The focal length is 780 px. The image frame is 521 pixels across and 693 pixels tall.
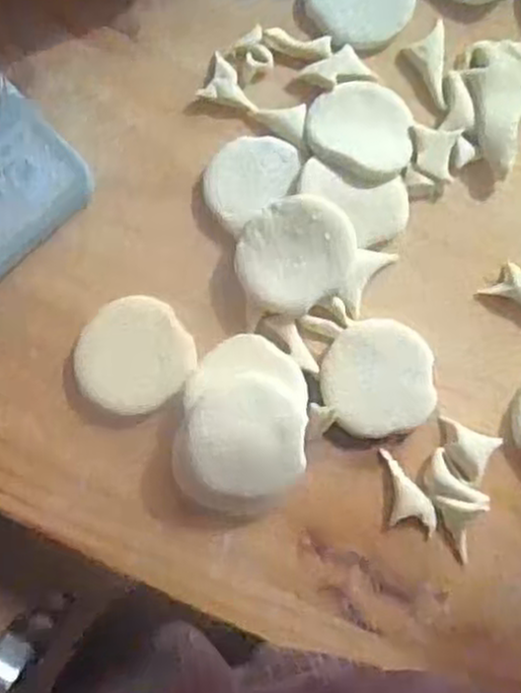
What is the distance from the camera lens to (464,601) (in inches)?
19.43

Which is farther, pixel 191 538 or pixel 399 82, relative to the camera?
pixel 399 82

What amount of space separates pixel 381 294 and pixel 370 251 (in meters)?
0.029

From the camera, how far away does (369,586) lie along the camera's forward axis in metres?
0.492

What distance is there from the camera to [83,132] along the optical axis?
0.526 meters

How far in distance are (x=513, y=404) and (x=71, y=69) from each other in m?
0.372

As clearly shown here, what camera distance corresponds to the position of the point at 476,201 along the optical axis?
20.87 inches

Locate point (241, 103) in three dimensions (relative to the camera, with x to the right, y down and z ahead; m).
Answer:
(-0.013, -0.163, 0.525)

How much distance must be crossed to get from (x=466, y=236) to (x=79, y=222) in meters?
0.257

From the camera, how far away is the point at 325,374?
50.1 centimetres

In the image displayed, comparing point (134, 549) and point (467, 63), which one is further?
point (467, 63)

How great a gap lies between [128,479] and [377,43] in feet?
1.111

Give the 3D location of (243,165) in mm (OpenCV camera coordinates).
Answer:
(-12, -120, 516)

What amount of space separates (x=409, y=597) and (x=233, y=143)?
313 mm

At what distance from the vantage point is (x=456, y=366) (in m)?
0.517

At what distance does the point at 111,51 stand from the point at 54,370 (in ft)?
0.742

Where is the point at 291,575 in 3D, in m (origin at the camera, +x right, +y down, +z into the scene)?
(0.019, 0.142, 0.490)

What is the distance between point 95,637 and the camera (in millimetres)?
605

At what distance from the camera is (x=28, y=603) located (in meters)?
0.597

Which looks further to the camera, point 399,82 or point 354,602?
point 399,82

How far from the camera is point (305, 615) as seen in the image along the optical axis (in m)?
0.487
